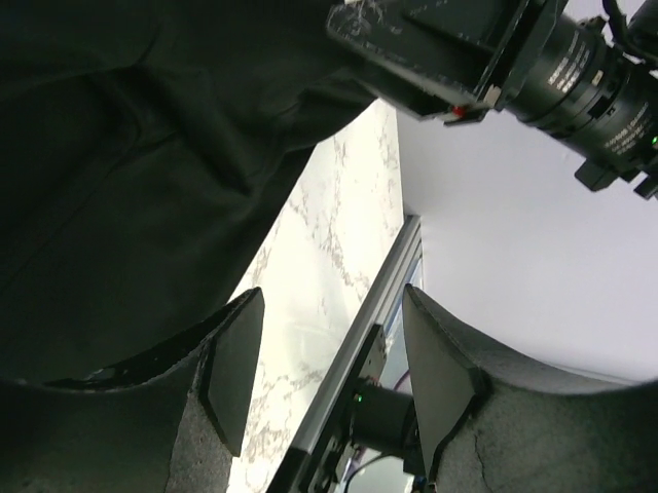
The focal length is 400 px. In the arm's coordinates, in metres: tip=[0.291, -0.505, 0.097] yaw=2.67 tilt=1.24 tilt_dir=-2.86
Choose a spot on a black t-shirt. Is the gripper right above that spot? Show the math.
Black t-shirt: at (162, 122)
Spot straight below the gripper: (170, 277)
Offset right in the image ≈ -0.005 m
Offset up in the image ≈ 0.066 m
Image right, in the arm's axes = (cos(yaw), sin(yaw)) = (cos(2.67), sin(2.67)) = (-0.891, 0.454)
Image up, in the arm's axes = (-sin(yaw), cos(yaw)) = (-0.454, -0.891)
Move = offset right × image right + offset up × image up = -0.005 × (-0.891, 0.454) + 0.066 × (-0.454, -0.891) = (-0.026, -0.061) m
Goal = tip + move = (0.291, -0.505) + (-0.026, -0.061) = (0.265, -0.566) m
Distance to move = √((-0.026)² + (-0.061)²) = 0.066 m
Lined up (within 0.02 m)? 0.066 ≥ 0.02, so no
